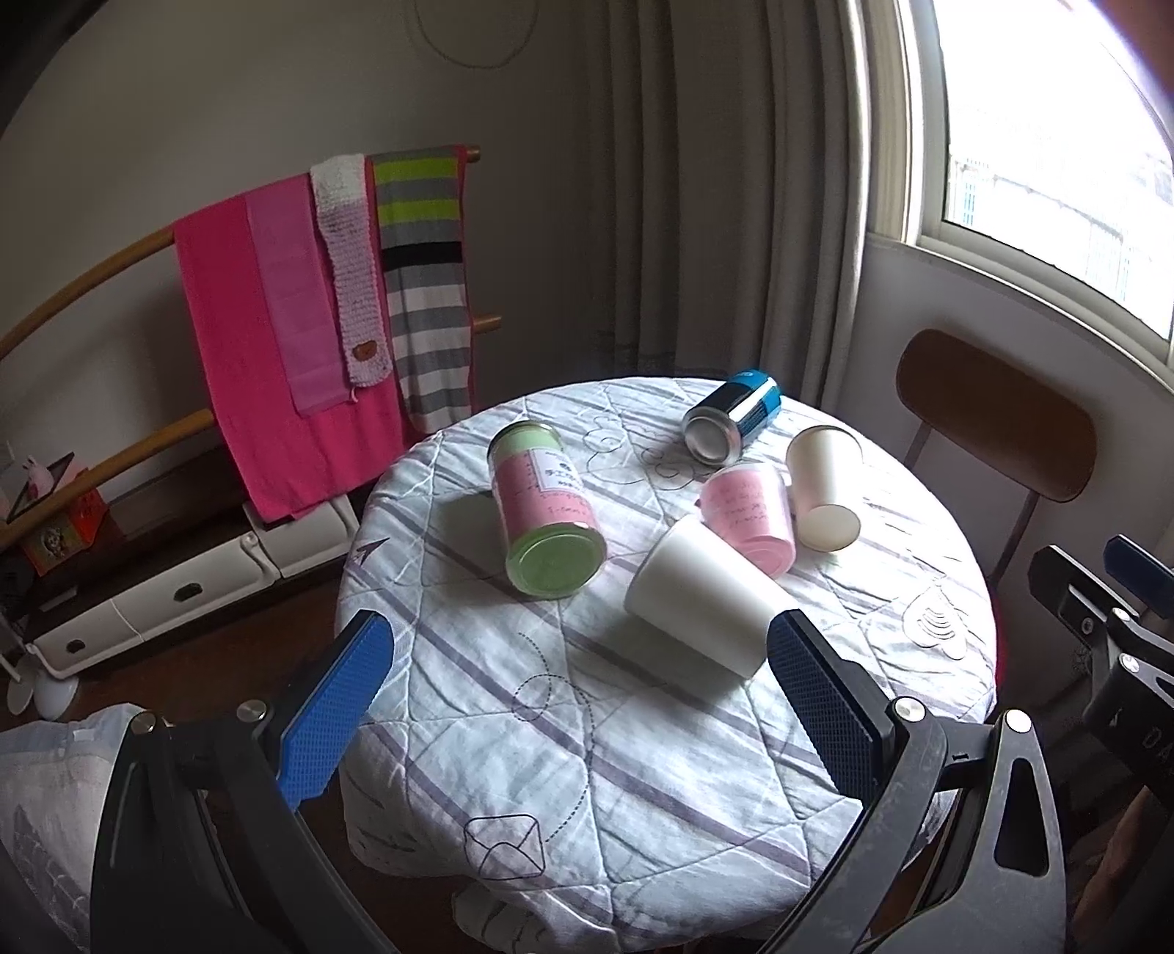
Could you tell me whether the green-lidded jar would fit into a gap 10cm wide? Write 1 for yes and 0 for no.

1

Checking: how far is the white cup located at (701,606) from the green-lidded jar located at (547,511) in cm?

About 10.9cm

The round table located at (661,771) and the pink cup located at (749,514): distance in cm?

About 17.1cm

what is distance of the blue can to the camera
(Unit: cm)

About 37.9cm

